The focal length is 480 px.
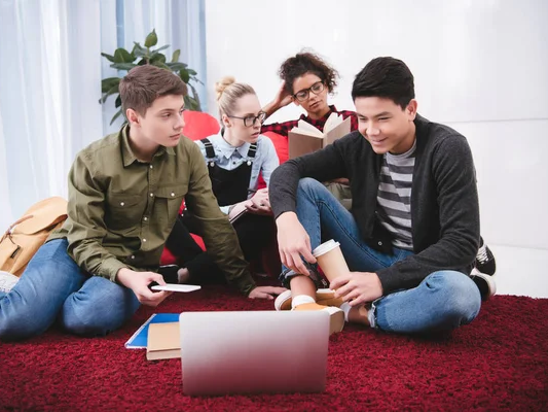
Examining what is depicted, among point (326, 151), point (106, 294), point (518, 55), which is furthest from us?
point (518, 55)

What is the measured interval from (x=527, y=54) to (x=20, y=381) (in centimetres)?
267

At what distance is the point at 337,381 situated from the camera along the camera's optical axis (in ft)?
3.11

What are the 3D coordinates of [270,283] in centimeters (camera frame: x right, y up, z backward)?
(-1, -29, -178)

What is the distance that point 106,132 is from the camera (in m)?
3.27

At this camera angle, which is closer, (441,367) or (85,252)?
(441,367)

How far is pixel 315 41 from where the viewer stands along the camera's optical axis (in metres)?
3.20

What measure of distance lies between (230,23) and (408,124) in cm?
274

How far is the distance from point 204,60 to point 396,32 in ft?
5.28

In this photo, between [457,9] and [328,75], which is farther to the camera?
[457,9]

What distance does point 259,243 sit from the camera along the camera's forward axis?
6.08 feet

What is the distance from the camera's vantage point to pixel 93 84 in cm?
308

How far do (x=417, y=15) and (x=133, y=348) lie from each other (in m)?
2.48

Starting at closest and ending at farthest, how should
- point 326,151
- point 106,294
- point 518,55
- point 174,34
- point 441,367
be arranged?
point 441,367
point 106,294
point 326,151
point 518,55
point 174,34

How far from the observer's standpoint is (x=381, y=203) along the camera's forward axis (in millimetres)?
1380

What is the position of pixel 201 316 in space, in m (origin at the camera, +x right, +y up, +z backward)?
(-0.12, -0.18, -0.79)

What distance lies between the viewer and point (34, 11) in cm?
270

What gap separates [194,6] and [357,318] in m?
3.18

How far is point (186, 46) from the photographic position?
3742 millimetres

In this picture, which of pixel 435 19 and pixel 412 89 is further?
pixel 435 19

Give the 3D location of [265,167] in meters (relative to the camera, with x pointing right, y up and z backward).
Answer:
(-0.03, 0.15, -1.86)

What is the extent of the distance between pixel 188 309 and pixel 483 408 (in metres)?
0.86

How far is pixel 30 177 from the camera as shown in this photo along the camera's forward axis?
2.76 metres
